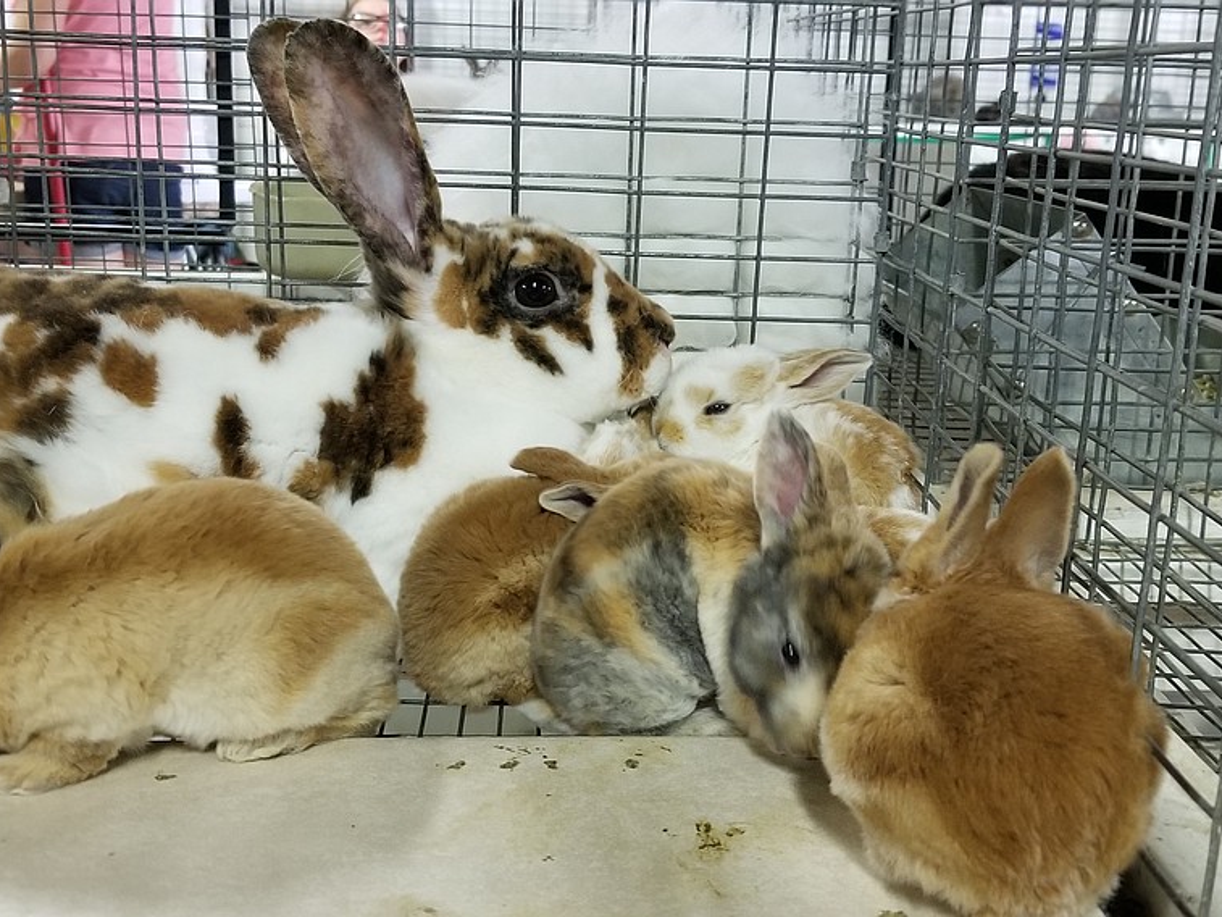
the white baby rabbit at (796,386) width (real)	5.7 cm
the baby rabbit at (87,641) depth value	49.2 cm
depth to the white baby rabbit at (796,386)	72.0 cm
